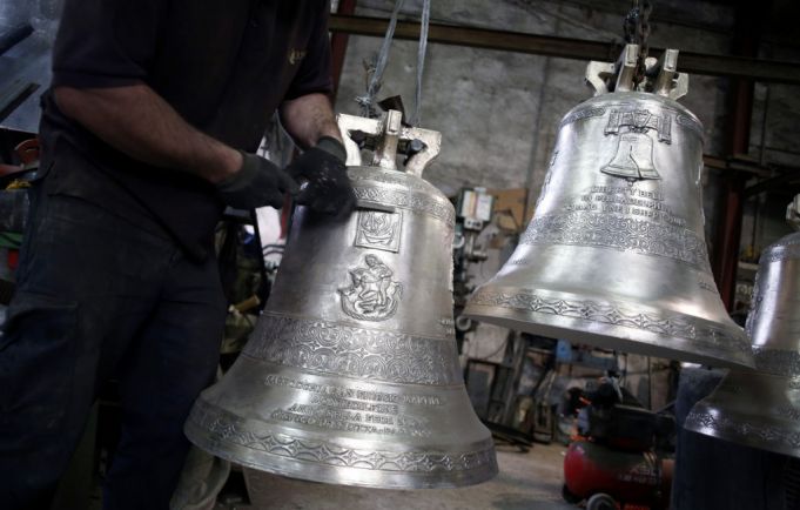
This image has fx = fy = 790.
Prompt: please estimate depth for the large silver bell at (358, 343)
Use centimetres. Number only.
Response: 105.4

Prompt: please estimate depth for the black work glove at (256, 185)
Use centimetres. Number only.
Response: 107.2

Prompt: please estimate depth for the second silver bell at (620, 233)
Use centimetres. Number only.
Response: 117.6

